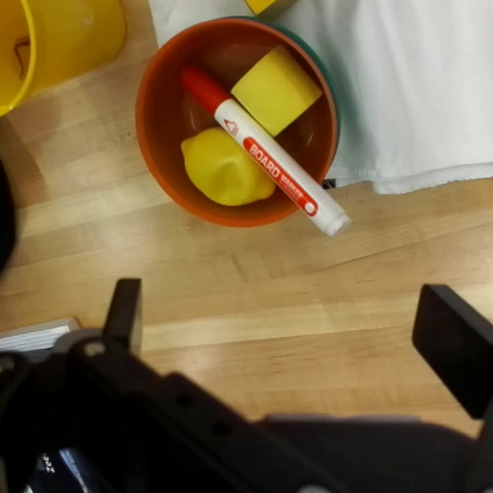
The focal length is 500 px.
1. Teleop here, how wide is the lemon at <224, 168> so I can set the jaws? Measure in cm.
Probably around 5.6 centimetres.
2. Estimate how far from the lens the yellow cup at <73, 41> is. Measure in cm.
Around 28.0 centimetres.
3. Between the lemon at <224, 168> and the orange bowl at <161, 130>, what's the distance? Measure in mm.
That's roughly 52 millimetres.
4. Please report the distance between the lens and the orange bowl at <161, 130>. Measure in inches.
Somewhere near 12.6 inches.
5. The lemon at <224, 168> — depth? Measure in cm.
29.8 centimetres from the camera.
